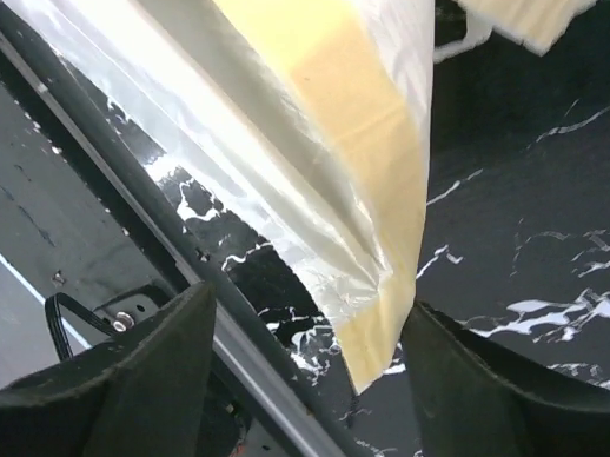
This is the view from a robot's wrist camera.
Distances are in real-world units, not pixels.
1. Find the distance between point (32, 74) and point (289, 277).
about 165 millimeters
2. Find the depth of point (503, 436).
about 70 millimeters
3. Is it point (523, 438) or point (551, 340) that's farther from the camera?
point (551, 340)
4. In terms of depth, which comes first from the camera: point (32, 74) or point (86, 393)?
point (86, 393)
